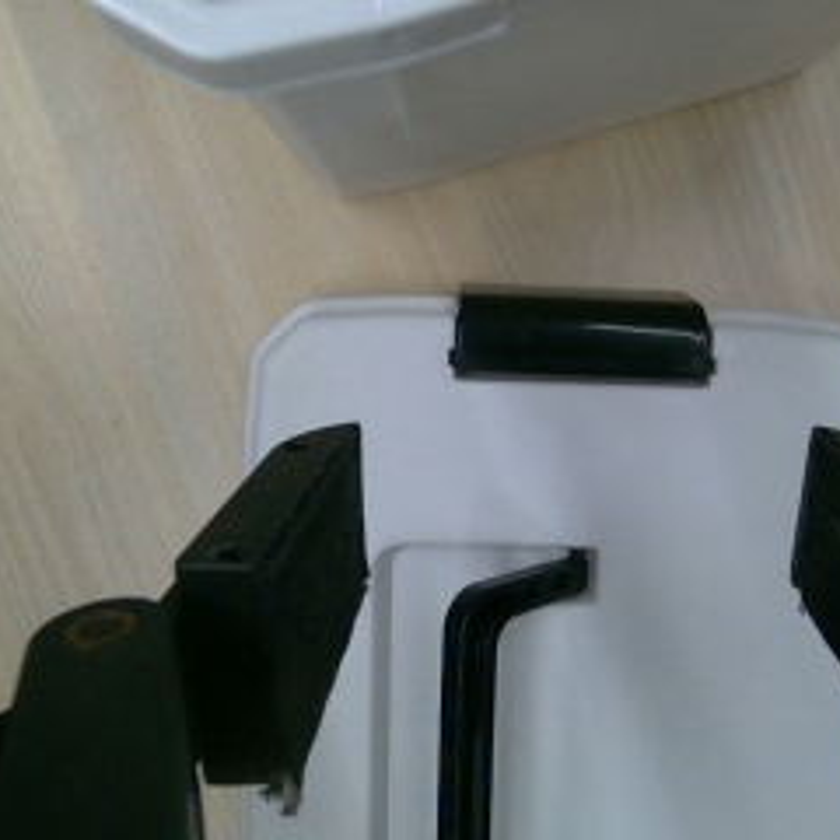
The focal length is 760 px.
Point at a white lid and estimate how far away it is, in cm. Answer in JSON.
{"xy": [246, 43], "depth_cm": 9.1}
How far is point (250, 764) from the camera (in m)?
0.073
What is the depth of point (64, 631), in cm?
6.6
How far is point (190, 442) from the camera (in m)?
0.222
